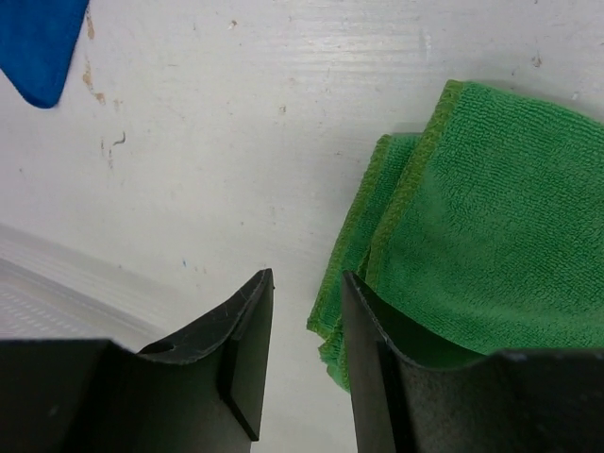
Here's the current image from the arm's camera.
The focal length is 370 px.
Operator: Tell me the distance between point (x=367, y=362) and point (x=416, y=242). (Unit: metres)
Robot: The distance is about 0.083 m.
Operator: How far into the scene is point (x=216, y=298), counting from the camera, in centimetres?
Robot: It's 25.6 cm away.
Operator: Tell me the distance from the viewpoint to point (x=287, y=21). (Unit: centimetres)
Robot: Around 15.9 cm.
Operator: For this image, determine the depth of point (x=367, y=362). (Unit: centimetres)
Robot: Estimated at 8.3 cm.
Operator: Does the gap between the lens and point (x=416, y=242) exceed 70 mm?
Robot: yes
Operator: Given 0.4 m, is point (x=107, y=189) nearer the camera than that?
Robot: yes
